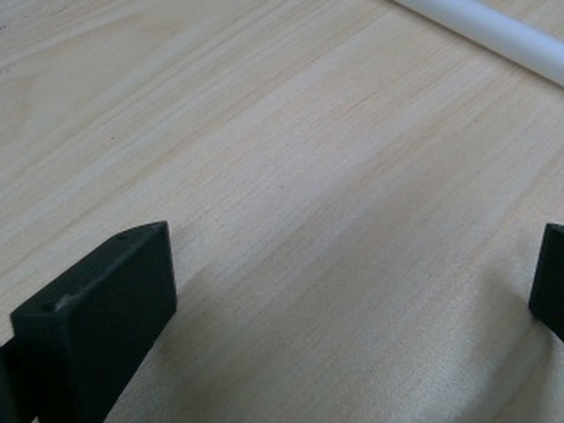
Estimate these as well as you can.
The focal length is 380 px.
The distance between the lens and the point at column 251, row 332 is 9.8 cm.
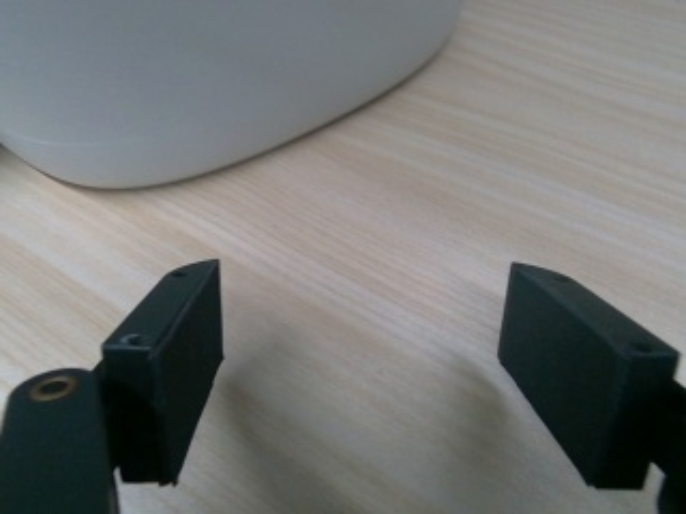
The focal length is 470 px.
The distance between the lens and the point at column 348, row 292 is 12.3 cm.
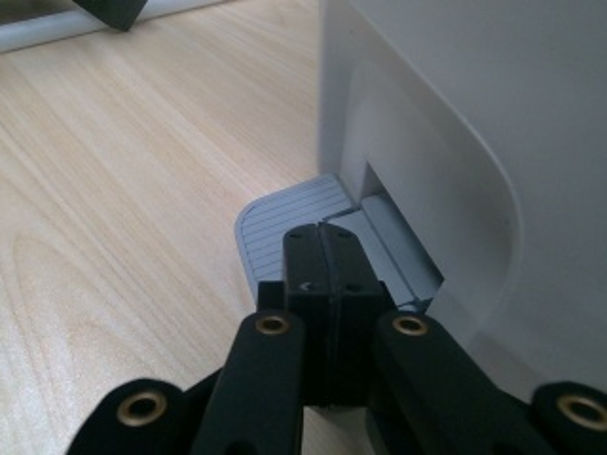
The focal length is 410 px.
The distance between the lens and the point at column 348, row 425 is 8.9 cm.
